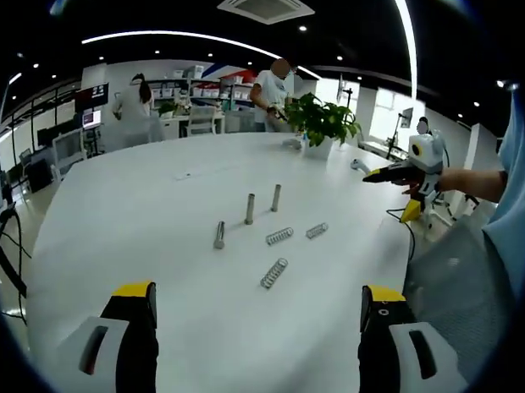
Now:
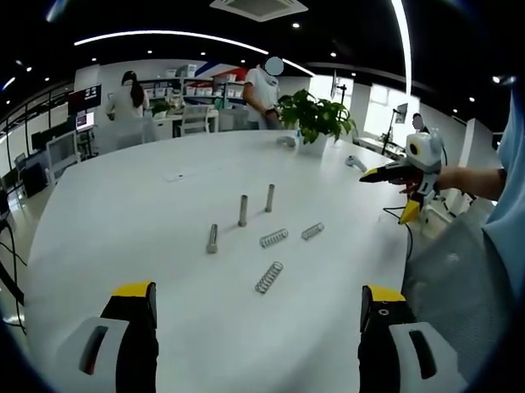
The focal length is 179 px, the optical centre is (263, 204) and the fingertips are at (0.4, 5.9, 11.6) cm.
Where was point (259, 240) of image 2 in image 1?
[265, 238]
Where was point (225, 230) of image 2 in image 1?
[231, 227]
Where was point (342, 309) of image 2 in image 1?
[344, 311]
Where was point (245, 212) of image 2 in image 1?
[251, 211]
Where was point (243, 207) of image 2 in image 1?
[250, 205]
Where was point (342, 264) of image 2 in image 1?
[345, 263]
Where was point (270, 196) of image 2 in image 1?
[276, 196]
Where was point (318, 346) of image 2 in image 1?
[319, 346]
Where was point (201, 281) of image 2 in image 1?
[206, 276]
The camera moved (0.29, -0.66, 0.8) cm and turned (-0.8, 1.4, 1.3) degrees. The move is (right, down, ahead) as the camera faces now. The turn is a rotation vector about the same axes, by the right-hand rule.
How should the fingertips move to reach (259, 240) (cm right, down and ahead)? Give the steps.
In image 1: (265, 238)
Lens distortion: small
Without the rotation = (265, 238) rotated by (0.8, -1.4, -1.3) degrees = (261, 235)
Shift in y = 235 - 240 = -5 px, too small to triangulate
Depth by eye ≈ 28.6 cm
Right of the camera = (x - centre x) × depth / focal length = (259 - 263) × 28.6 / 179 = -0.6 cm
Down from the camera = (y - centre y) × depth / focal length = (240 - 204) × 28.6 / 179 = 5.8 cm
Offset = (right, down, depth) - fingertips = (-0.6, 5.8, 28.6) - (0.4, 5.9, 11.6) = (-1.0, -0.1, 17.0) cm
Would closing now pinch that exact spot? no
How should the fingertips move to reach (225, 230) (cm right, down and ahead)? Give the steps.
In image 1: (231, 227)
Lens distortion: small
Without the rotation = (231, 227) rotated by (0.8, -1.4, -1.3) degrees = (227, 225)
Shift in y = 225 - 230 = -5 px, too small to triangulate
Depth by eye ≈ 30.9 cm
Right of the camera = (x - centre x) × depth / focal length = (225 - 263) × 30.9 / 179 = -6.6 cm
Down from the camera = (y - centre y) × depth / focal length = (230 - 204) × 30.9 / 179 = 4.5 cm
Offset = (right, down, depth) - fingertips = (-6.6, 4.5, 30.9) - (0.4, 5.9, 11.6) = (-7.0, -1.4, 19.3) cm
Would closing now pinch that exact spot? no
